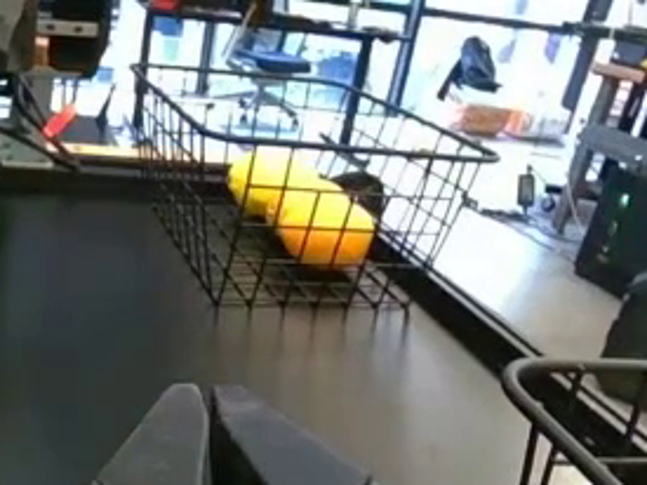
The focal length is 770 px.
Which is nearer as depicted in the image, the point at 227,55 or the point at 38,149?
the point at 38,149

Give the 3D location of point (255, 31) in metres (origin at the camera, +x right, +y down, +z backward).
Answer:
(-0.329, -0.971, -3.637)

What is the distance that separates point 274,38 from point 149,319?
3.36 m

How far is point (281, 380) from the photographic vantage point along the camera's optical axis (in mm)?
450

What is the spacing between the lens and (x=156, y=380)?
417mm

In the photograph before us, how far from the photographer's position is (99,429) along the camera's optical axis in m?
0.36

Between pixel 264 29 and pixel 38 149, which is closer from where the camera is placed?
pixel 38 149

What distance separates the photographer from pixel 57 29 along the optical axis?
0.54 meters

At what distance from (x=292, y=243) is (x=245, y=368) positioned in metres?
0.18

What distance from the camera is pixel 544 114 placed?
13.700 feet

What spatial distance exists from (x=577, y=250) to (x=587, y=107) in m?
1.04

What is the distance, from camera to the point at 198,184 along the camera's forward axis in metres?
0.77

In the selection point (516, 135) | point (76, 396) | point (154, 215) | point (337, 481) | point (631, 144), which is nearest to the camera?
point (337, 481)

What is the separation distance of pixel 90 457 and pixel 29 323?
0.14 m

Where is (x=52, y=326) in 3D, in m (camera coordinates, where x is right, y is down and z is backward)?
(-0.165, 0.050, -0.446)

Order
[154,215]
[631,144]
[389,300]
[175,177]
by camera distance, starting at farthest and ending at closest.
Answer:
[631,144]
[175,177]
[154,215]
[389,300]

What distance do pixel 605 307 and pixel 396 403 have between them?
8.133ft

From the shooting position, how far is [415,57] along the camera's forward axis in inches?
159.91

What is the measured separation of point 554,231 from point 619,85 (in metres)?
0.68

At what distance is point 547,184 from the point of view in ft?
12.10

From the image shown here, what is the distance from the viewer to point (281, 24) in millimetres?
3651

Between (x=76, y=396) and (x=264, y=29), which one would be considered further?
(x=264, y=29)

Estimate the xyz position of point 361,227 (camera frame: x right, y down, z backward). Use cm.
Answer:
(2.6, -1.1, -61.7)
